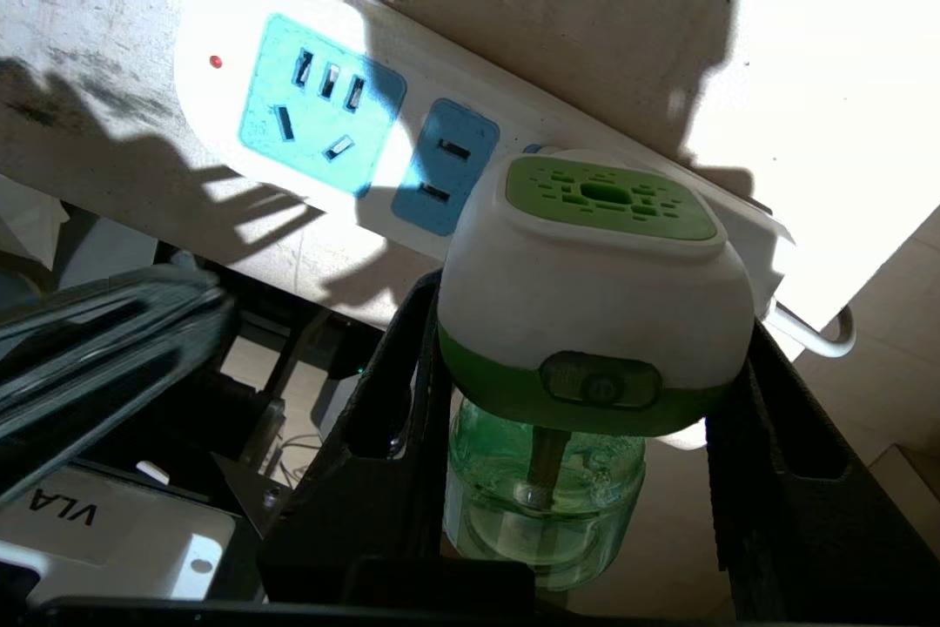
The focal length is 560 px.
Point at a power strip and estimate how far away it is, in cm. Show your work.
Position in the image: (342, 105)
Endpoints: (434, 256), (513, 76)
Size in the image = sqrt((513 - 434)^2 + (256 - 76)^2) = 197 px
Actual size: about 5.3 cm
Depth = focal length * actual size / size in the image = 560 * 5.3 / 197 = 15.1 cm
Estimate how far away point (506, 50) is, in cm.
15.5
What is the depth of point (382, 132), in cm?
14.6
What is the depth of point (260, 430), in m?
0.453
